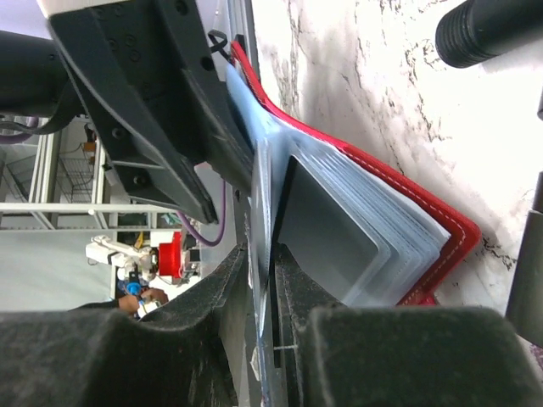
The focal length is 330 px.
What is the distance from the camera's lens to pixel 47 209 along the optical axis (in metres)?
1.908

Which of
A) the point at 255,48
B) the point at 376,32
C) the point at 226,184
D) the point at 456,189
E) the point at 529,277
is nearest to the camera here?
the point at 529,277

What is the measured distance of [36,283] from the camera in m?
2.226

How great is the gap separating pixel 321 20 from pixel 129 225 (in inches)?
97.17

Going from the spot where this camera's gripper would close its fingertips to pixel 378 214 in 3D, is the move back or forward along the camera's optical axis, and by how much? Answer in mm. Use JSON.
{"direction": "back", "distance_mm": 30}

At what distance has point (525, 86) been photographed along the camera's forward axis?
0.339 ft

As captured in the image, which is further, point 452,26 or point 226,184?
point 226,184

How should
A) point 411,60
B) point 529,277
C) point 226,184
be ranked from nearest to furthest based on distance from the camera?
1. point 529,277
2. point 411,60
3. point 226,184

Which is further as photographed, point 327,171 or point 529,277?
point 327,171

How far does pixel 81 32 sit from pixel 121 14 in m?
0.028

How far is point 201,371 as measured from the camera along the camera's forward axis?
0.202ft

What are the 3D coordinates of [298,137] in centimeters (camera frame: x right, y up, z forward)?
(1.0, 2.8, 13.8)

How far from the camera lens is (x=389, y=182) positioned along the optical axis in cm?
12.5

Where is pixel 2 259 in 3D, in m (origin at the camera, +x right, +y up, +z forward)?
(-1.820, -0.355, 2.196)

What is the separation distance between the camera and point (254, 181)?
0.145 metres

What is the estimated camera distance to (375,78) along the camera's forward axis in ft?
0.575

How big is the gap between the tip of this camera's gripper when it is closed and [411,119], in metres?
0.090

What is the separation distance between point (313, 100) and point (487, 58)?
15.0 centimetres

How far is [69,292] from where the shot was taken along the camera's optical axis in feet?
7.482

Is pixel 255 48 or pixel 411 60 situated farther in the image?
pixel 255 48

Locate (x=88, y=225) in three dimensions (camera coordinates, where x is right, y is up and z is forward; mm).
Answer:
(-1310, -135, 2329)

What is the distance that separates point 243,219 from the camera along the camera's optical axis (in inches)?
16.62

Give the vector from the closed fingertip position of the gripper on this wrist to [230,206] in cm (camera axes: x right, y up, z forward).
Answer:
(-6.1, 1.9, 35.8)

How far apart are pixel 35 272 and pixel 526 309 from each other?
9.108 ft

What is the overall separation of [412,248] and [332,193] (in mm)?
34

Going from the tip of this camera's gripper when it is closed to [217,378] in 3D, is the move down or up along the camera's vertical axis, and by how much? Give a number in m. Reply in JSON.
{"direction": "down", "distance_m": 0.020}

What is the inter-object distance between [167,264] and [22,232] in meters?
1.826
